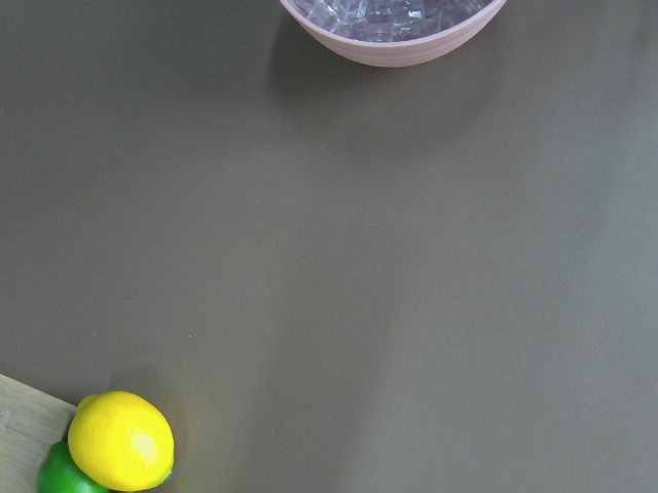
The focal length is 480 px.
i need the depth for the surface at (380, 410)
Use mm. 381 mm
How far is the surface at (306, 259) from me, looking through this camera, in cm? 40.8 cm
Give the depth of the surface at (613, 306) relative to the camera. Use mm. 360 mm
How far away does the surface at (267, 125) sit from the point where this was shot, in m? 0.431 m
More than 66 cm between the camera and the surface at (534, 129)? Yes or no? No
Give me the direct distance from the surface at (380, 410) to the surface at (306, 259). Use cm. 13.8 cm
